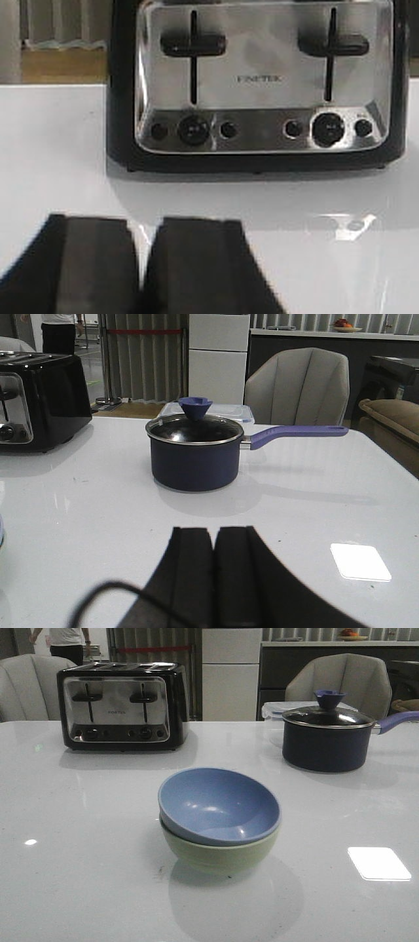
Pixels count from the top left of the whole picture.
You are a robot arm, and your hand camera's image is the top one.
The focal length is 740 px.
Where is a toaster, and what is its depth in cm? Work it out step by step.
Location: (258, 61)
Edges: (108, 60), (407, 60)
Size in the image = 407 - 108 = 299 px
Actual size ≈ 25.5 cm
Distance = focal length * actual size / size in the image = 740 * 25.5 / 299 = 63.1 cm
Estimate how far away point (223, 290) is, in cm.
9.5
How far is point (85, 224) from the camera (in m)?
0.114
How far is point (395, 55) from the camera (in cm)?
62.9
